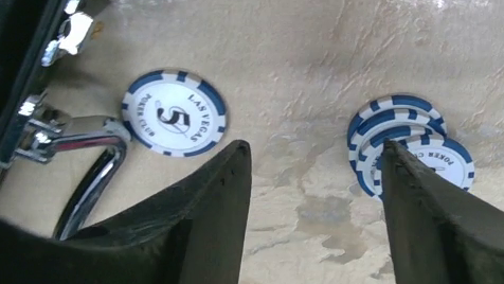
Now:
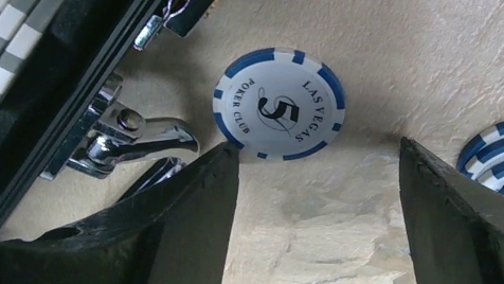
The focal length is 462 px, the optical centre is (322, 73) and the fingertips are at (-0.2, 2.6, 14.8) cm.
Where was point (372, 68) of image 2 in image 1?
[256, 64]
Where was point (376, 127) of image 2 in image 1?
[272, 112]
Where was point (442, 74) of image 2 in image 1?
[314, 65]
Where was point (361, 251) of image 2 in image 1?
[288, 219]
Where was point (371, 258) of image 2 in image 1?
[297, 224]
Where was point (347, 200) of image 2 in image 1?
[264, 175]
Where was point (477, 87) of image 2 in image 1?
[345, 73]
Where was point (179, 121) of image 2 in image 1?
[108, 118]
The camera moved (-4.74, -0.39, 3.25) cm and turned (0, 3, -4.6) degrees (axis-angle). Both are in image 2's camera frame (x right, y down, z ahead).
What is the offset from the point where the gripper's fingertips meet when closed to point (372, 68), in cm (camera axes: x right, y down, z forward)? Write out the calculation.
Same point in image 1: (256, 64)
Lens distortion: small
Corrected for the turn = (256, 64) rotated by (0, -3, 4.6) degrees = (232, 58)
Shift in x = 232 − 372 = -140 px
Pixels from centre = 232 − 322 = -90 px
Depth = (focal length × move right − pixels from centre × move ahead) ÷ shift = (462 × (-4.74) − (-90) × 3.25) ÷ (-140) = (-2189.88 − (-292.5)) ÷ (-140) = -1897.38 ÷ (-140) = 13.6 cm
Right of the camera = (x − centre x) × depth ÷ focal length = (372 − 322) × 13.6 ÷ 462 = 1.5 cm
Down from the camera = (y − centre y) × depth ÷ focal length = (68 − 73) × 13.6 ÷ 462 = -0.1 cm
Offset = (right, down, depth) − fingertips = (1.5, -0.1, 13.6) − (-0.2, 2.6, 14.8) = (1.7, -2.7, -1.2) cm
If I closed now, would that point be between the fingertips? no
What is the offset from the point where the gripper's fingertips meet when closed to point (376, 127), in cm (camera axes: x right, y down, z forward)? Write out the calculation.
Same point in image 1: (272, 112)
Lens distortion: small
Corrected for the turn = (272, 112) rotated by (0, -3, 4.6) degrees = (244, 107)
Shift in x = 244 − 376 = -132 px
Pixels from centre = 244 − 322 = -78 px
Depth = (focal length × move right − pixels from centre × move ahead) ÷ shift = (462 × (-4.74) − (-78) × 3.25) ÷ (-132) = (-2189.88 − (-253.5)) ÷ (-132) = -1936.38 ÷ (-132) = 14.7 cm
Right of the camera = (x − centre x) × depth ÷ focal length = (376 − 322) × 14.7 ÷ 462 = 1.7 cm
Down from the camera = (y − centre y) × depth ÷ focal length = (127 − 73) × 14.7 ÷ 462 = 1.7 cm
Offset = (right, down, depth) − fingertips = (1.7, 1.7, 14.7) − (-0.2, 2.6, 14.8) = (1.9, -0.9, -0.1) cm
If I closed now, would that point be between the fingertips? maybe
